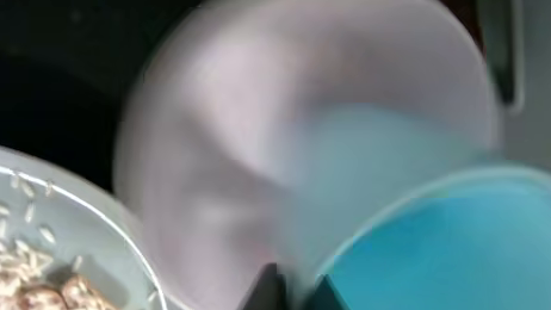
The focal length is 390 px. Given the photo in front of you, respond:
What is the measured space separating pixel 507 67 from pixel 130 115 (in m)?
0.163

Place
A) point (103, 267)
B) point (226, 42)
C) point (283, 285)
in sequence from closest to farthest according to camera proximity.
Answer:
point (283, 285)
point (226, 42)
point (103, 267)

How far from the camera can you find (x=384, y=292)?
116 millimetres

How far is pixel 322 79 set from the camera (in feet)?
0.450

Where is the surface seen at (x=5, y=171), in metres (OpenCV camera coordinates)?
(-0.085, 0.005, 0.127)

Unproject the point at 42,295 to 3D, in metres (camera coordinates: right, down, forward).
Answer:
(-0.080, 0.048, 0.138)

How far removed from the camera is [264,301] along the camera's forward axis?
7.4cm

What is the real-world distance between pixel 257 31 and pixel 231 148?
0.136ft

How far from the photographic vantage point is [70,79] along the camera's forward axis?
0.135 metres

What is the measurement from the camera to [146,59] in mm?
141

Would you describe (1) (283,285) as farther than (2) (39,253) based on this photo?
No

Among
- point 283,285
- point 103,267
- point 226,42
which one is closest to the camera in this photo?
point 283,285

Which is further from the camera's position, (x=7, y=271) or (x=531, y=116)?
(x=531, y=116)

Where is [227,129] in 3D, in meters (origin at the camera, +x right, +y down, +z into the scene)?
(-0.017, -0.009, 0.138)

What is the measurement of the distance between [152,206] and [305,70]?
74mm

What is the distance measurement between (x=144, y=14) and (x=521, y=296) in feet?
0.487

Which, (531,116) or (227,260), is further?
(531,116)

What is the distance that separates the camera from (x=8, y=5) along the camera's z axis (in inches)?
4.86

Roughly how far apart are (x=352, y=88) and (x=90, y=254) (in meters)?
0.114

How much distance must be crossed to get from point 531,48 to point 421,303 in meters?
0.118

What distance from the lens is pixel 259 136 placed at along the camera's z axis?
140 millimetres

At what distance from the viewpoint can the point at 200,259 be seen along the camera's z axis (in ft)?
0.471

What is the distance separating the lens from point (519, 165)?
183 mm
